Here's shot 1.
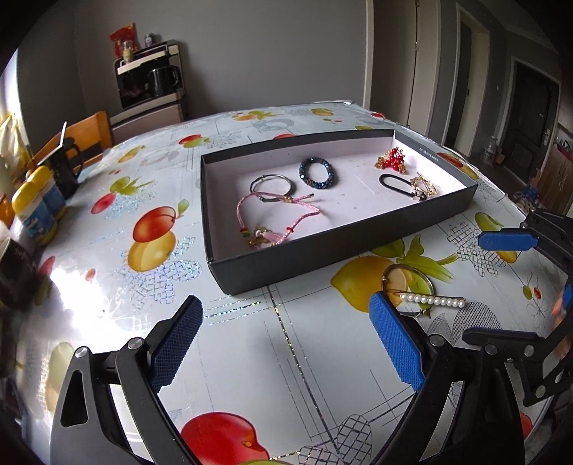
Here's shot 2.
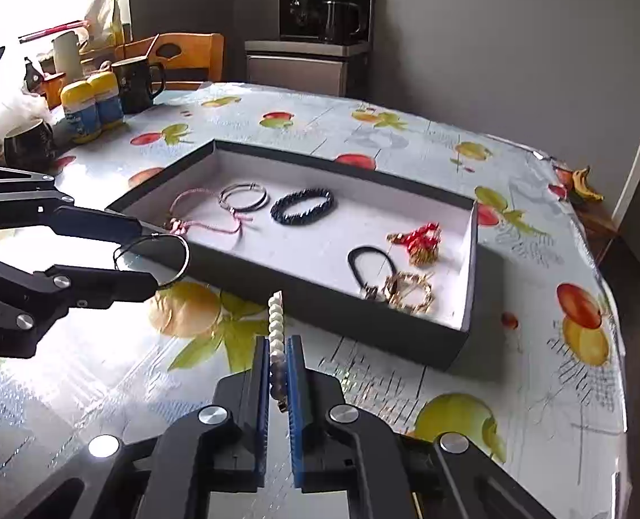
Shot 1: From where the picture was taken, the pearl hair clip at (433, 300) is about 5 inches away.
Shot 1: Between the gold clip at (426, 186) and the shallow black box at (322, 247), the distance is 8 inches.
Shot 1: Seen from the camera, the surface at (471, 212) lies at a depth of 8 inches.
